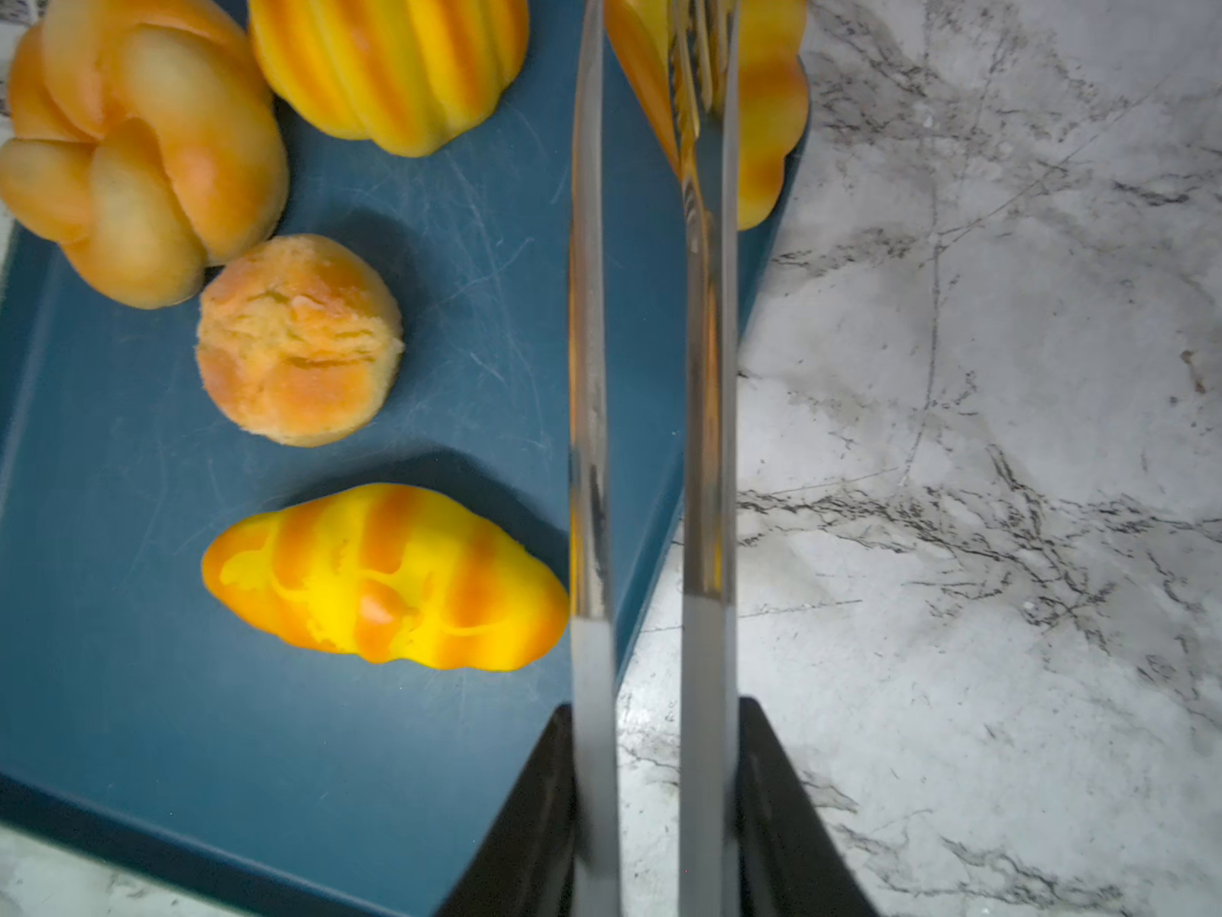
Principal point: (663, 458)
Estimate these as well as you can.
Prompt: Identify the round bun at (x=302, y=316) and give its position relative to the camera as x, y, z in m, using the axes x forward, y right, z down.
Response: (0.165, -0.113, -0.038)

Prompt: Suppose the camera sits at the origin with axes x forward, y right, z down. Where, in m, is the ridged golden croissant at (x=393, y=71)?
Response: (0.161, -0.081, -0.109)

